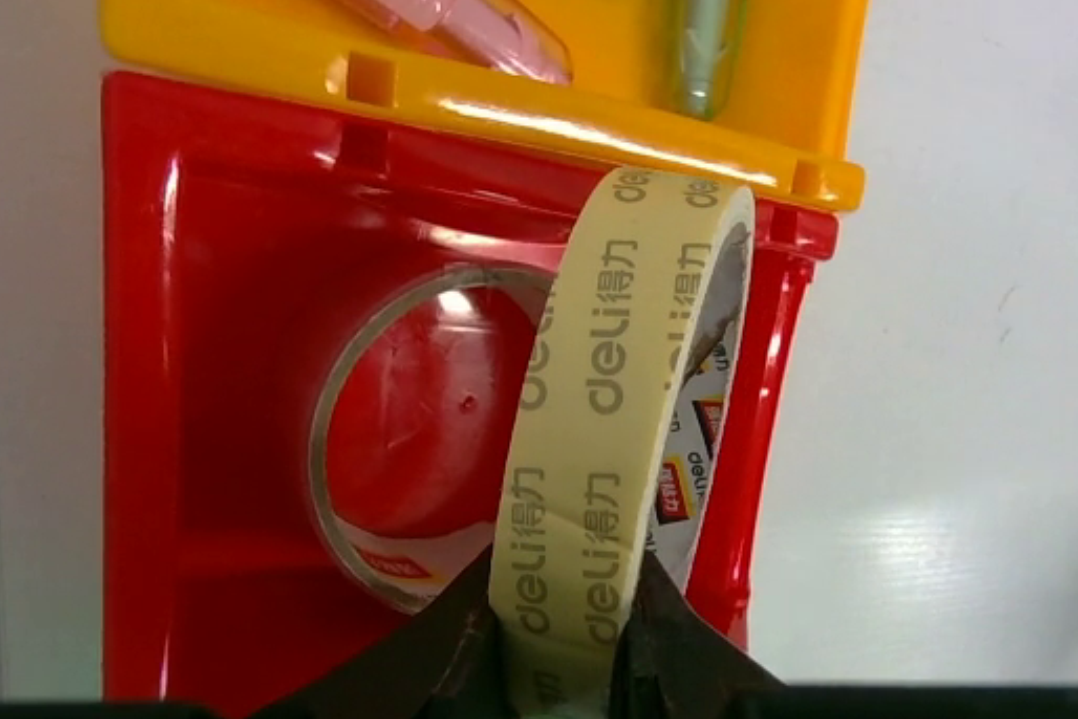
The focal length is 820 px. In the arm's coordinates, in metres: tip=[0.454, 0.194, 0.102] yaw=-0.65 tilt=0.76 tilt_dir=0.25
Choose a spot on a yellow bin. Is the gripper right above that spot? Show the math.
Yellow bin: at (233, 22)
Spot straight below the gripper: (417, 448)
Offset right in the picture: about -0.045 m
Offset up in the picture: about 0.086 m
Picture right, in the arm's axes = (cos(yaw), sin(yaw)) = (cos(-0.65), sin(-0.65)) = (0.796, -0.605)
Picture up, in the arm's axes = (-sin(yaw), cos(yaw)) = (0.605, 0.796)
Move = offset right * picture right + offset up * picture up = -0.045 * (0.796, -0.605) + 0.086 * (0.605, 0.796) = (0.016, 0.096) m
Goal = tip + move = (0.454, 0.194) + (0.016, 0.096) = (0.470, 0.290) m
Distance to move = sqrt(0.016^2 + 0.096^2) = 0.097 m
Lined up (within 0.02 m)? 0.097 >= 0.02, so no
